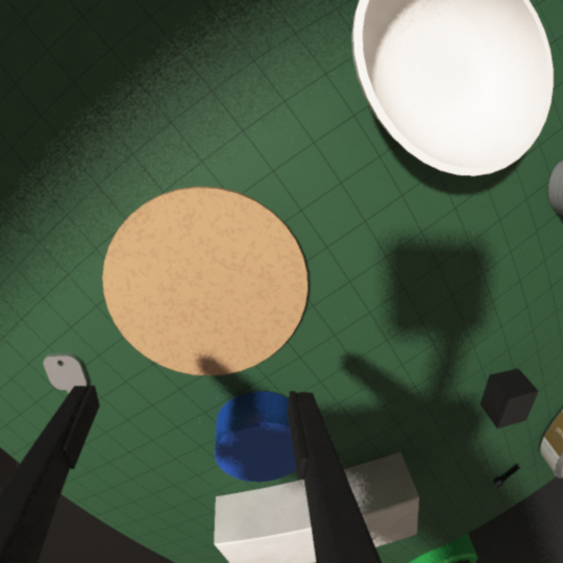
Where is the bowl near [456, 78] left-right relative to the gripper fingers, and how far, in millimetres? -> Looks like 111 mm right.
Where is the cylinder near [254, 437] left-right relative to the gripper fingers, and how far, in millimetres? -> Looks like 23 mm right.
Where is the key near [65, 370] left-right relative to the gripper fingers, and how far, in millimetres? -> Looks like 81 mm left.
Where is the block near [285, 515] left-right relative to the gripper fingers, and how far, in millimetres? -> Looks like 44 mm right.
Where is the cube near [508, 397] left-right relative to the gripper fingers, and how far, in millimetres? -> Looks like 174 mm right.
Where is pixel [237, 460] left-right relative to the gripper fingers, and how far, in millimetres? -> Looks like 14 mm right.
